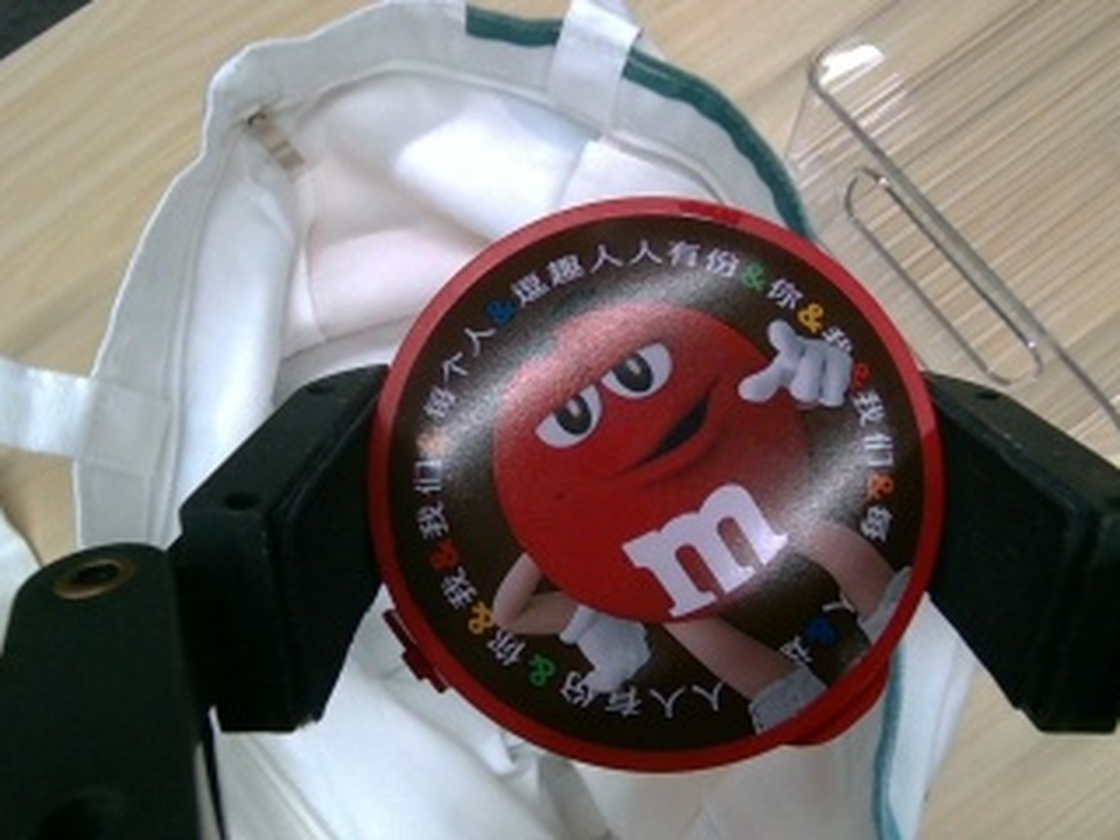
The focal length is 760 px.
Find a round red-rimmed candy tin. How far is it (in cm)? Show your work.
Location: (652, 470)
Endpoints: (372, 484), (939, 484)
Apparent span = 939 - 372 = 567 px
Real span ≈ 6.6 cm
Distance = focal length · real span / apparent span = 760 · 6.6 / 567 = 8.8 cm
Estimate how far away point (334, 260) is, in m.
0.288
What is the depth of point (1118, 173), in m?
0.305
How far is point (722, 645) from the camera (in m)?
0.086
